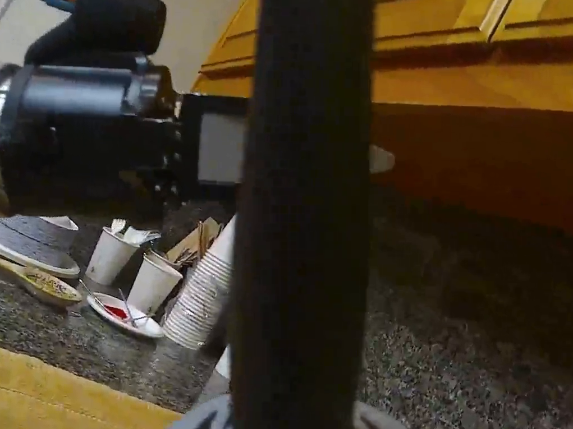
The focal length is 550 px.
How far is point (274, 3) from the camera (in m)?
0.075
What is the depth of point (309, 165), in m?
0.075
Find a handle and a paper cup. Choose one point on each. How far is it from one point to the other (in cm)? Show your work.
Handle: pixel (299, 259), depth ≈ 7.7 cm
Paper cup: pixel (160, 278), depth ≈ 112.1 cm
Difference in the image plane ≈ 27.3 cm
Depth difference = 112.1 - 7.7 = 104.4 cm
Straight-line distance = √(difference in the image plane² + depth difference²) = √(27.3² + 104.4²) = 107.9 cm
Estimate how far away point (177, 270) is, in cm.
123.8
